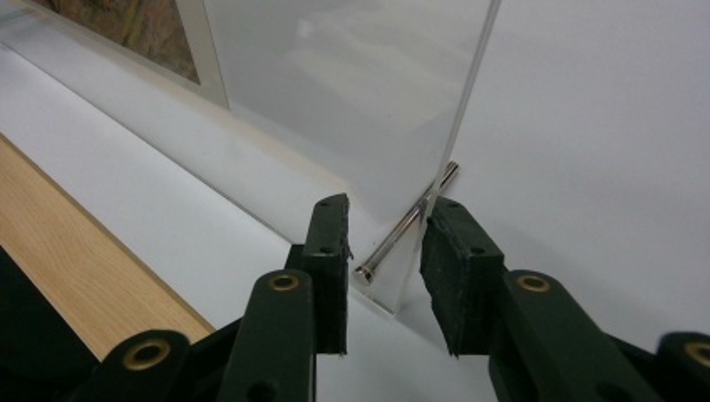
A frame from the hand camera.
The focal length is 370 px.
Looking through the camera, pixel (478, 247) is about 2.9 in away.
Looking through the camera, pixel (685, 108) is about 6.7 in away.
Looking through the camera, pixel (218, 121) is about 7.7 in away.
